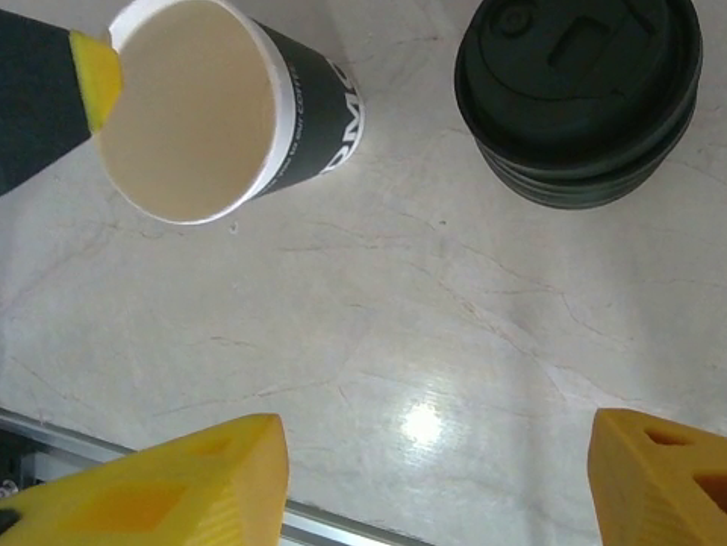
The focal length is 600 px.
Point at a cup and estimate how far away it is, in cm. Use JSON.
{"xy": [232, 112], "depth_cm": 22.4}
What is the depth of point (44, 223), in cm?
39.6
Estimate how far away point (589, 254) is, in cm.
29.3
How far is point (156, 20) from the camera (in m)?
0.229
